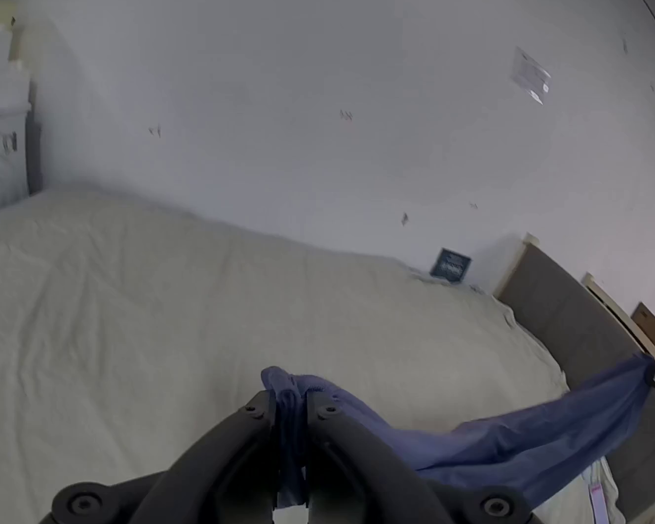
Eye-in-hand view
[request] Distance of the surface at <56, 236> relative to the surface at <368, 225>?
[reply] The distance is about 104 centimetres.
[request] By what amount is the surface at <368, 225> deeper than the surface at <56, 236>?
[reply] Roughly 55 centimetres farther from the camera.
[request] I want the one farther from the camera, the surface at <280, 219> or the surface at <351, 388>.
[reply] The surface at <280, 219>, it's more distant.
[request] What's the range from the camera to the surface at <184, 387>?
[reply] It's 37 centimetres away.
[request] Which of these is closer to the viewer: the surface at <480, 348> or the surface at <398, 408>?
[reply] The nearer one is the surface at <398, 408>.
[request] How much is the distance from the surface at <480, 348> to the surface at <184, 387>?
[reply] That's roughly 78 centimetres.
